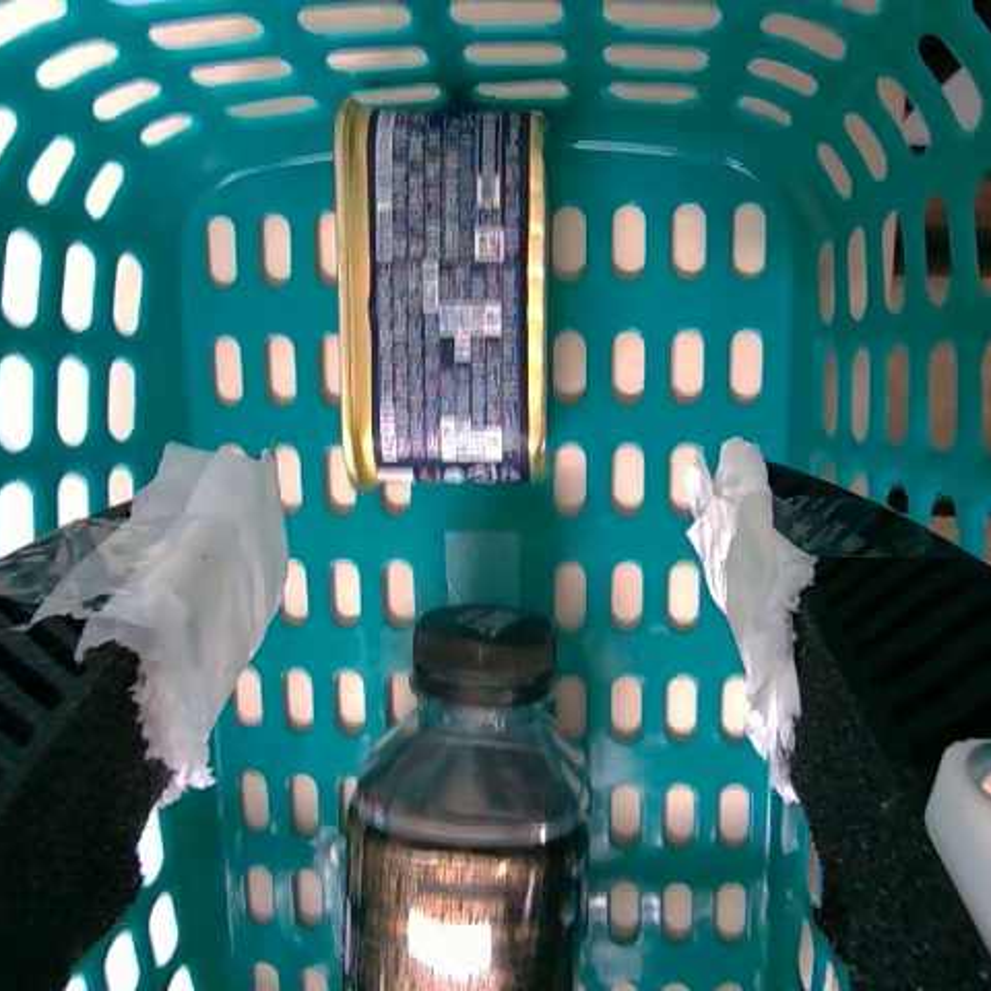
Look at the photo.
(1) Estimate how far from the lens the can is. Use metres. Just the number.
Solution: 0.200
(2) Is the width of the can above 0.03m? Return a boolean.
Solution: true
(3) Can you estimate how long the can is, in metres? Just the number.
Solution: 0.092
